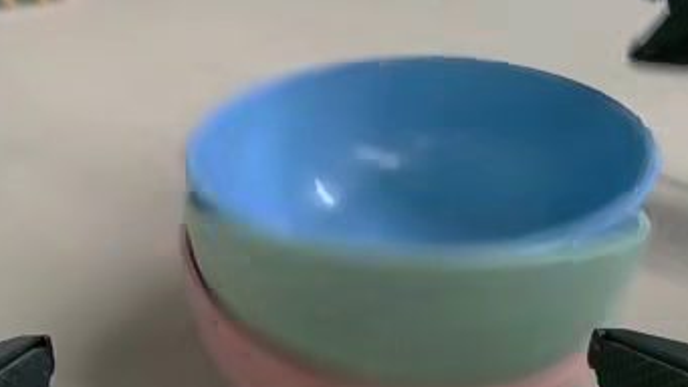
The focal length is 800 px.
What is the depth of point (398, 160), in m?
0.293
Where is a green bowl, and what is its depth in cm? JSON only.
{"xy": [386, 319], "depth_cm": 19.6}
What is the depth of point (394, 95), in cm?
28.8
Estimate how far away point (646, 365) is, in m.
0.090
